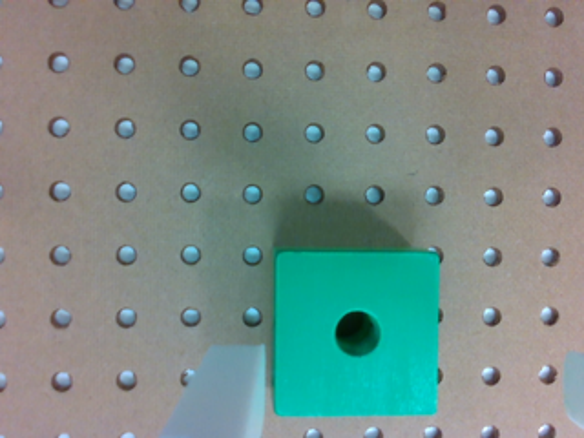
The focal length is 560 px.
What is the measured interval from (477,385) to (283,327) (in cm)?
9.6

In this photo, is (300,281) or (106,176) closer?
(300,281)

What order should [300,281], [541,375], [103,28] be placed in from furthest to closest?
[541,375] > [103,28] > [300,281]

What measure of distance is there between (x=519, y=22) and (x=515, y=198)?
7.3cm

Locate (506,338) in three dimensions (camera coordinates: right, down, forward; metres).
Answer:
(0.091, 0.051, 0.240)

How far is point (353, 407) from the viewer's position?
0.203 metres

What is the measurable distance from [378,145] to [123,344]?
13.2 centimetres

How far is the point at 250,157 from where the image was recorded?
8.98 inches

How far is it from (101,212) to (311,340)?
98 millimetres

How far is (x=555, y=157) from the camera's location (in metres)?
0.239

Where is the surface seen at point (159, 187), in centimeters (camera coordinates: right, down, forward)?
(-5.4, -1.2, 22.5)

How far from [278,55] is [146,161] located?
0.068 m

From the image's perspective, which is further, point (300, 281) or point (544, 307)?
point (544, 307)

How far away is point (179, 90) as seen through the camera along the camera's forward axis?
0.739 feet

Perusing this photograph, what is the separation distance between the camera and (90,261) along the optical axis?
0.224 metres

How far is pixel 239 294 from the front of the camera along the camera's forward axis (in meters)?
0.229

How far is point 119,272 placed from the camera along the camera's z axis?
0.225 m

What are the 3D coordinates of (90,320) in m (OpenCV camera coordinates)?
(-0.081, 0.041, 0.225)

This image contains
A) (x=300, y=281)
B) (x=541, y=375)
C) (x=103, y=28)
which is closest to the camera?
(x=300, y=281)

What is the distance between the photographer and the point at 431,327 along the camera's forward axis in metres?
0.204

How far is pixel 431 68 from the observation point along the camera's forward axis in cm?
23.5

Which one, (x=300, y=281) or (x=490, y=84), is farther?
(x=490, y=84)

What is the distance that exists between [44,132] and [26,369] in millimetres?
94
